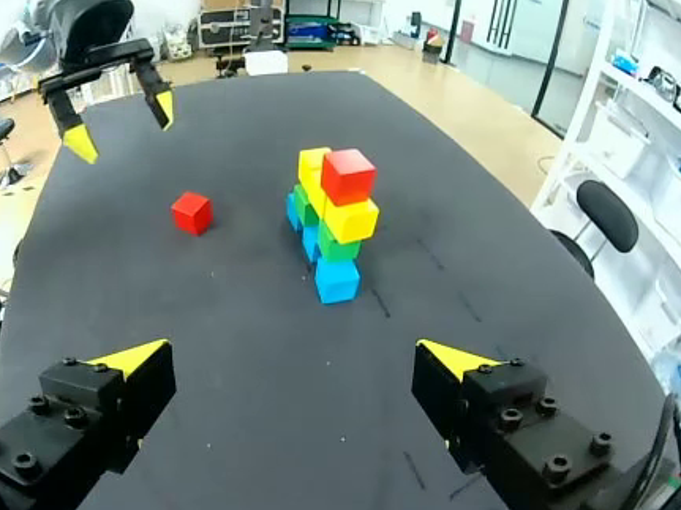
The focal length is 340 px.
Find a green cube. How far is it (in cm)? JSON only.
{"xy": [335, 251], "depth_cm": 27.6}
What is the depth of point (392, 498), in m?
0.169
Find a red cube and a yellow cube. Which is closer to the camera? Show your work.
Red cube: at (191, 212), depth ≈ 32.6 cm
Yellow cube: at (349, 223), depth ≈ 24.9 cm
Comparison: 24.9 < 32.6
Closer: yellow cube
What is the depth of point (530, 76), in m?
3.035
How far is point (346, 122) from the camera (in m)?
0.553
